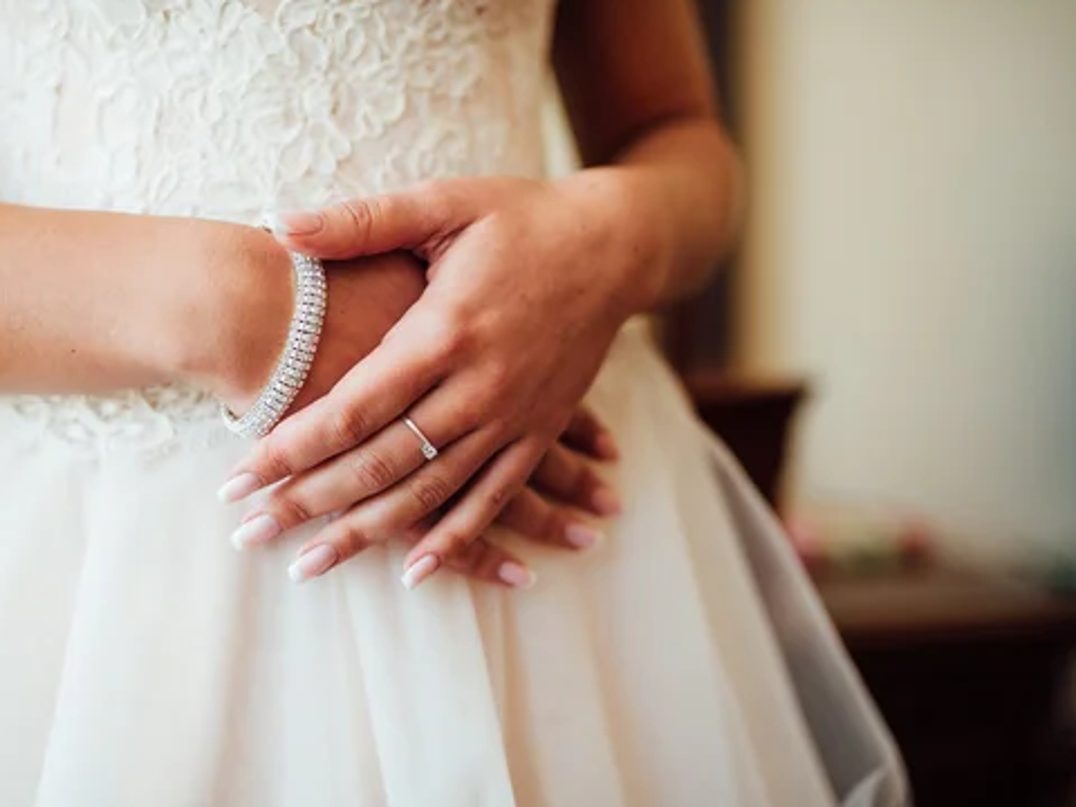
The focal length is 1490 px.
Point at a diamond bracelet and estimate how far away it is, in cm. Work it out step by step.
Position in the image: (290, 353)
Edge pixels: (254, 438), (321, 263)
Apparent size = sqrt((321 - 254)**2 + (438 - 263)**2) = 187 px
True size ~ 6.0 cm
Depth = focal length * true size / apparent size = 1490 * 6.0 / 187 = 47.8 cm
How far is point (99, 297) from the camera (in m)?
0.475
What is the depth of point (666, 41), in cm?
65.9
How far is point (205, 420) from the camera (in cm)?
51.8
